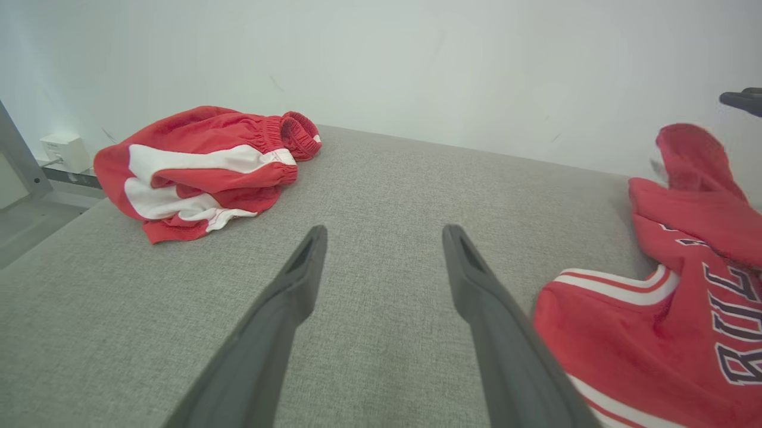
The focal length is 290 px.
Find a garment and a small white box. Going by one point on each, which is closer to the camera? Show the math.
Garment: at (197, 173), depth ≈ 20.9 cm
Small white box: at (72, 155), depth ≈ 67.6 cm
Comparison: 20.9 < 67.6
Answer: garment
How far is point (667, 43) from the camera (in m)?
0.460
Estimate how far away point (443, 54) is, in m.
0.516
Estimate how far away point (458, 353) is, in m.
0.174
